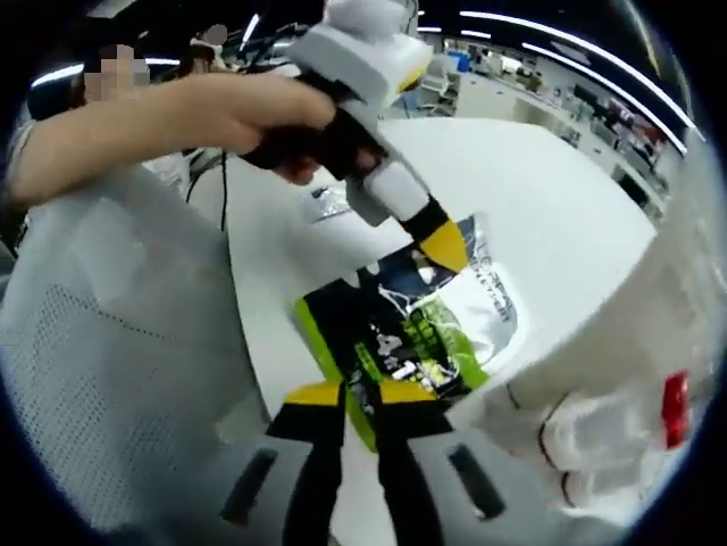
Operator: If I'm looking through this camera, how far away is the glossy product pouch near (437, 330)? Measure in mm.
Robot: 163 millimeters
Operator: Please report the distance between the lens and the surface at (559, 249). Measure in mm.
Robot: 220 millimeters
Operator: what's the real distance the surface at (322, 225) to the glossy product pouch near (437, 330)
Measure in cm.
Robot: 14.8 centimeters
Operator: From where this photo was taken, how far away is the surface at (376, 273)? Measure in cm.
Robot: 18.2 centimeters
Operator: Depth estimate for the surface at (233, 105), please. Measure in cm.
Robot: 8.5 centimeters
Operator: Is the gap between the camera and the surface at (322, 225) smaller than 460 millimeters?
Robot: Yes
